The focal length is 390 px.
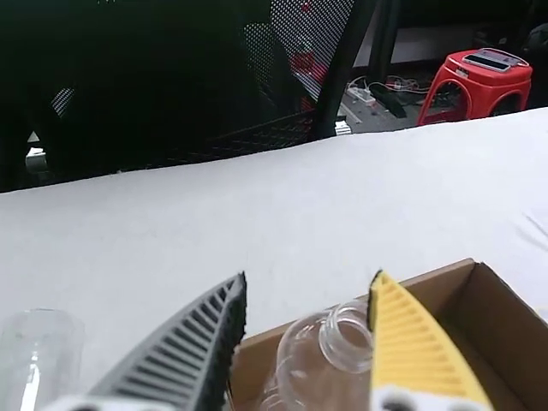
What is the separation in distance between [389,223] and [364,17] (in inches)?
11.19

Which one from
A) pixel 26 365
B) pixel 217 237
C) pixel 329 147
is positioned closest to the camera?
pixel 26 365

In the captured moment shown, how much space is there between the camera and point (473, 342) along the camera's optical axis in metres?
0.234

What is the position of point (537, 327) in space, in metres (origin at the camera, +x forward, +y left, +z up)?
(0.197, -0.134, -0.061)

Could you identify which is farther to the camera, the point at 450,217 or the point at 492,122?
the point at 492,122

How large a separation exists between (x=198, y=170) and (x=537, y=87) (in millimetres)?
1459

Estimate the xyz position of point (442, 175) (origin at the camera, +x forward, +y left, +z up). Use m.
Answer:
(0.343, -0.149, 0.028)

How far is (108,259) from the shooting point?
27.3cm

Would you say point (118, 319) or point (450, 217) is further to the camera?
point (450, 217)

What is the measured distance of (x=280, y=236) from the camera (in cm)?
29.1

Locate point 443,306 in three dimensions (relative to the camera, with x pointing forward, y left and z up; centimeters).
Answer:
(23.7, -10.4, -6.0)

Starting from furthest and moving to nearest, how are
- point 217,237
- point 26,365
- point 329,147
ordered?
1. point 329,147
2. point 217,237
3. point 26,365

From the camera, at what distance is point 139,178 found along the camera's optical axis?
336mm

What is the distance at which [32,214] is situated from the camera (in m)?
0.304

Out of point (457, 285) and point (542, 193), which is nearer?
point (457, 285)

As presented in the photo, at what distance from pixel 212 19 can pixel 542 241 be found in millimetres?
376

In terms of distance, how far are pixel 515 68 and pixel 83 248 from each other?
1351 mm

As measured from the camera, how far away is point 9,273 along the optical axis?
10.39 inches

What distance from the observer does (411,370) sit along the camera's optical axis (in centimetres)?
8.6

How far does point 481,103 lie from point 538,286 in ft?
3.769

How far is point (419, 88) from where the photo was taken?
5.799 feet

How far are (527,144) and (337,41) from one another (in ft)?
0.799

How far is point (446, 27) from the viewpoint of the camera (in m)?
1.821
